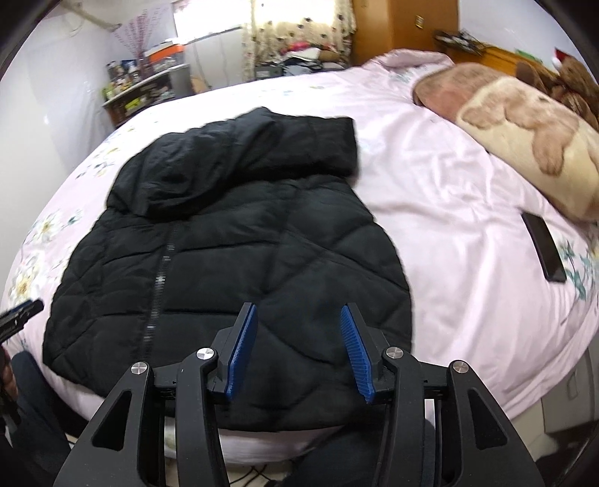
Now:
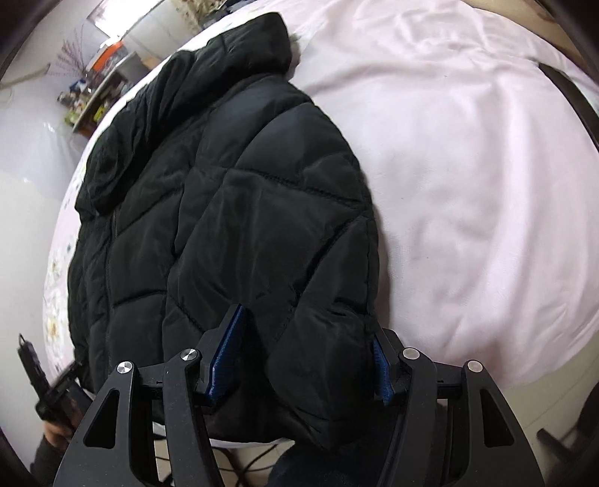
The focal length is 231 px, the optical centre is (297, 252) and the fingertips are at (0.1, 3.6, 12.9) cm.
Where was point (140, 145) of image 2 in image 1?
[218, 180]
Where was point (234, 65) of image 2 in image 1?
[323, 161]
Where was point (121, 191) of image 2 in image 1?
[185, 210]
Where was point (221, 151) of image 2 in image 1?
[319, 234]
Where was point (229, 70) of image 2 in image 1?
[318, 162]
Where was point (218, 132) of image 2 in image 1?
[312, 216]
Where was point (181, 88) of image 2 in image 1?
[271, 152]
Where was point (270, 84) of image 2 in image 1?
[346, 191]
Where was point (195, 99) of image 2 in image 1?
[279, 168]
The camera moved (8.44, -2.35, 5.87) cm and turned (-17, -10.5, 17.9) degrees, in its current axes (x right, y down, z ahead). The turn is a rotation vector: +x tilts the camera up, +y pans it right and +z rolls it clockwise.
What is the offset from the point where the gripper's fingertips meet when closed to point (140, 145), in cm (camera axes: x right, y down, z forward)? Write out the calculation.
Match in image 1: (218, 180)
Lens distortion: too large to triangulate
Depth by eye ~ 20.4 cm
Right of the camera ~ -18.7 cm
Down from the camera ~ -12.7 cm
From the fingertips = (right, down, depth) - fingertips = (-18.7, -12.7, 20.4) - (0.1, 3.6, 12.9) = (-18.8, -16.3, 7.5) cm
Between the fingers? no
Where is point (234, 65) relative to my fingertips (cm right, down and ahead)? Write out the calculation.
Match in image 1: (323, 161)
Lens distortion: too large to triangulate
Depth by eye ~ 16.2 cm
Right of the camera ~ -6.2 cm
Down from the camera ~ -18.1 cm
From the fingertips = (right, down, depth) - fingertips = (-6.2, -18.1, 16.2) - (0.1, 3.6, 12.9) = (-6.3, -21.7, 3.3) cm
Between the fingers? no
